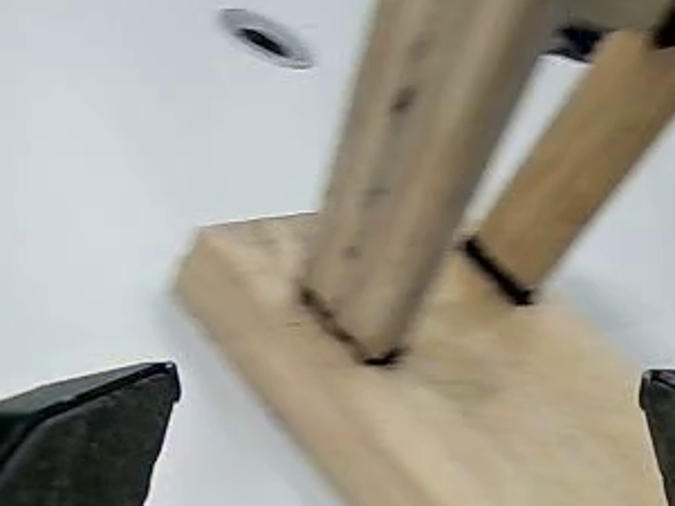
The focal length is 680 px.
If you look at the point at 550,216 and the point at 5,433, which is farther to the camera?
the point at 550,216

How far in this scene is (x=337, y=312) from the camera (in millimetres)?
192

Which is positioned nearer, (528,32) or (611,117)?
(528,32)

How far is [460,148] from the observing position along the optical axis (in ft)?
0.525

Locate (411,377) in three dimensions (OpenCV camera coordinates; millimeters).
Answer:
(21, 35, 189)

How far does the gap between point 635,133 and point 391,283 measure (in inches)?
4.22

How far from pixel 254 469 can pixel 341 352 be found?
0.127 ft

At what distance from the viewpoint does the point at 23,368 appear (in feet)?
0.583

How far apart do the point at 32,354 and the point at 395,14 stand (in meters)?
0.122

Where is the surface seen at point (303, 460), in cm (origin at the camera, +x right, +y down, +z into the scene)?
(-1.0, 5.7, 18.4)

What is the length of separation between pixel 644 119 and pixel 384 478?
0.146 meters

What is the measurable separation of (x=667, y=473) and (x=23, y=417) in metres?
0.078

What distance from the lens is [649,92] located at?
220mm

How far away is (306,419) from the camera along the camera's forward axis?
7.17 inches

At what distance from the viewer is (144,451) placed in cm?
9.3

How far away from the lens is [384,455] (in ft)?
0.544

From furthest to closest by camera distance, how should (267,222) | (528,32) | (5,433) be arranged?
1. (267,222)
2. (528,32)
3. (5,433)

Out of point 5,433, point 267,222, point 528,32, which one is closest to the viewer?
point 5,433

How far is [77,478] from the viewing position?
0.076m

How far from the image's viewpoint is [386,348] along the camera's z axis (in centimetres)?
18.8

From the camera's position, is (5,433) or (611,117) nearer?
(5,433)

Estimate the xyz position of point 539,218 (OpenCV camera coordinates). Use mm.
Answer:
(74, -13, 245)

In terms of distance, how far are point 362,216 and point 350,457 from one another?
0.208ft
